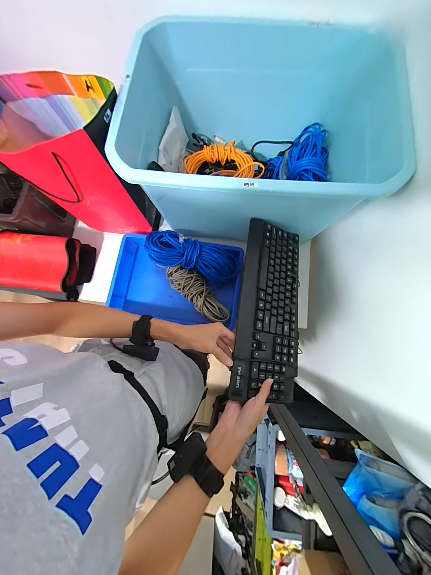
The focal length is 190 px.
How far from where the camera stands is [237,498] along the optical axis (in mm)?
1060

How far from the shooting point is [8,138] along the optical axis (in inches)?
18.44

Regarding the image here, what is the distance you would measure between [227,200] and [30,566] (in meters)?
0.518

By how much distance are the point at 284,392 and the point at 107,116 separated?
2.348ft

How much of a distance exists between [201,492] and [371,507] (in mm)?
274

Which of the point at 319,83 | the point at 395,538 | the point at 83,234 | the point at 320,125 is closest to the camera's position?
the point at 395,538

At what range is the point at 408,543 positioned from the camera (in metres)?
0.287

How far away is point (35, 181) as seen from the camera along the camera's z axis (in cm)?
46.3

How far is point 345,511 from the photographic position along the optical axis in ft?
0.912

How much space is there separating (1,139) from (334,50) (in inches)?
34.00

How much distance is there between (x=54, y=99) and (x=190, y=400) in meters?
0.800

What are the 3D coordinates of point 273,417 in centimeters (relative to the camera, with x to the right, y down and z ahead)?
(19.2, 42.6, 63.6)

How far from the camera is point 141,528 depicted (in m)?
0.298

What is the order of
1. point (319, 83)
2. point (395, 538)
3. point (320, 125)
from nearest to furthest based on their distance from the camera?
1. point (395, 538)
2. point (319, 83)
3. point (320, 125)

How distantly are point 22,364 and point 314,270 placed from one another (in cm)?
83.2

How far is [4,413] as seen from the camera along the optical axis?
0.572ft

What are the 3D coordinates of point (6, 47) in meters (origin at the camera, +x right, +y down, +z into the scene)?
(-0.671, -0.769, 0.621)

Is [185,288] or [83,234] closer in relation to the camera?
[185,288]

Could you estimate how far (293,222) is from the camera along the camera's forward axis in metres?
0.549

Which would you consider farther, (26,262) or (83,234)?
(83,234)

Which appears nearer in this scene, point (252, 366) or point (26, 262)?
point (252, 366)

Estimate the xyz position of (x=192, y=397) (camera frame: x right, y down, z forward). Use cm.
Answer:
(-5.6, 26.8, 47.0)

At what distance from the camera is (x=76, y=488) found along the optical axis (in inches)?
6.75
